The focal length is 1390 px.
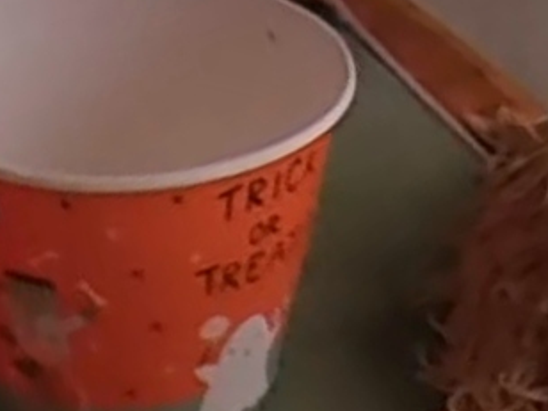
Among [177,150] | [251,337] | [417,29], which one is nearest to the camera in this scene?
[251,337]

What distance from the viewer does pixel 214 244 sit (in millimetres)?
473

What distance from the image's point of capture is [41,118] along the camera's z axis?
1.851 ft

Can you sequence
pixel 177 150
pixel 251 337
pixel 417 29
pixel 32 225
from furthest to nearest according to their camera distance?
pixel 417 29
pixel 177 150
pixel 251 337
pixel 32 225

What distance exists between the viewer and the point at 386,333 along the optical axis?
0.599m

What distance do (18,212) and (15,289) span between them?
0.035 metres

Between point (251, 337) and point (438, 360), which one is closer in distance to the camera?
point (251, 337)

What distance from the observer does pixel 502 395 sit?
53.1 centimetres

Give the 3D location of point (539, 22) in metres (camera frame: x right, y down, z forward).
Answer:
(0.209, -0.144, 1.093)

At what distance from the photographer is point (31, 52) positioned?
0.553m

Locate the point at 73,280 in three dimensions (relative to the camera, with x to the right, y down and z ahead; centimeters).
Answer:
(-6.8, 2.5, 46.7)

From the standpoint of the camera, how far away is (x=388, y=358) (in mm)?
588

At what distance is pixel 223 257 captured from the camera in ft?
1.574

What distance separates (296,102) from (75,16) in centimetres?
9.8

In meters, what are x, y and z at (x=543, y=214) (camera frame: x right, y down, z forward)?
(0.109, 0.004, 0.561)

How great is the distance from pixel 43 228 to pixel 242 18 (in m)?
0.152

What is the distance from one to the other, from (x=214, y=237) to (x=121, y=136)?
12.0cm

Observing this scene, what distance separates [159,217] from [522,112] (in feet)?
1.267

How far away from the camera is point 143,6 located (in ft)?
1.835

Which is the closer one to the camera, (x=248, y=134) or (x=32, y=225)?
(x=32, y=225)

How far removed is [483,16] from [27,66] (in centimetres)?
58.1

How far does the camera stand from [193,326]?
49.2cm
